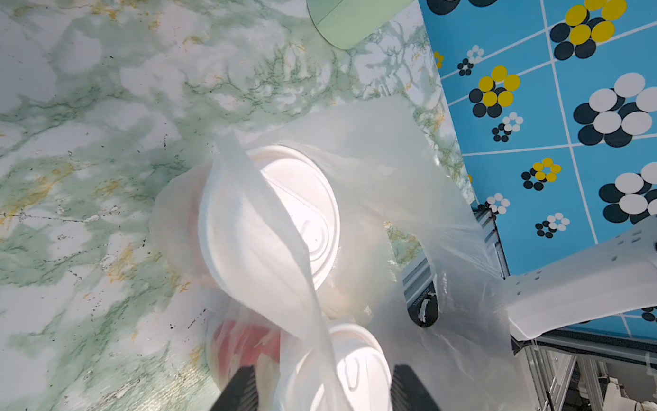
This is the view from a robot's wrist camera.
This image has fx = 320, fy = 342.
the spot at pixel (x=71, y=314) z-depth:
248 millimetres
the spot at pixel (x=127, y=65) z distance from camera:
289 millimetres
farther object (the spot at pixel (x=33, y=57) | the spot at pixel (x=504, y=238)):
The spot at pixel (x=504, y=238)
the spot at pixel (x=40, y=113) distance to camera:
245 millimetres
